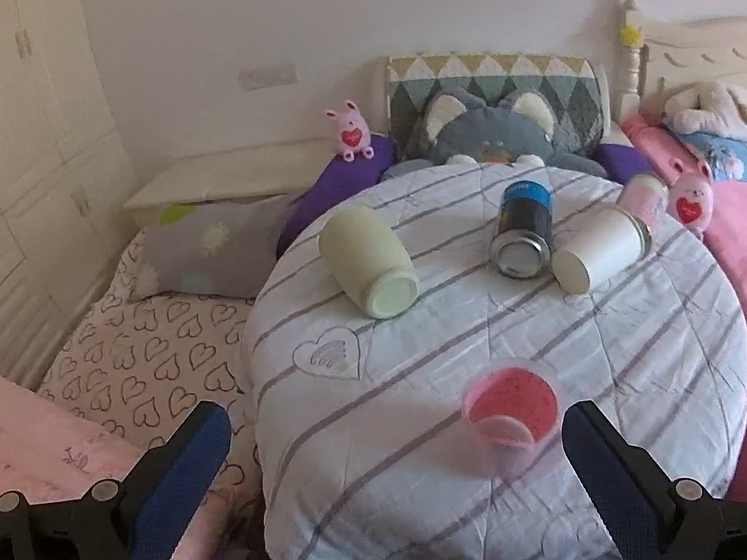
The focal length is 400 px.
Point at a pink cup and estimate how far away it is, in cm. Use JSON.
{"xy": [512, 408], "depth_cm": 23.2}
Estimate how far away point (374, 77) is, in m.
1.152
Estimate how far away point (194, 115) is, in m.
1.485
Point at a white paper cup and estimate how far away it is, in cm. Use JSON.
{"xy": [599, 251], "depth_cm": 35.6}
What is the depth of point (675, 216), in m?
0.652
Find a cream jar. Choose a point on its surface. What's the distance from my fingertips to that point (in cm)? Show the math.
Where the fingertips would meet: pixel (393, 393), depth ≈ 13.1 cm
Cream jar: pixel (368, 263), depth ≈ 36.6 cm
Forward = object depth - fingertip depth = 36.6 - 13.1 = 23.5 cm
Right of the fingertips ≈ -2.3 cm
Down from the fingertips ≈ -5.8 cm
Distance = √(forward² + right² + down²) = √(23.5² + (-2.3)² + (-5.8)²) = 24.3 cm
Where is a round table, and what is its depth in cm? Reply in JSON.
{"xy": [651, 356], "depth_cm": 30.8}
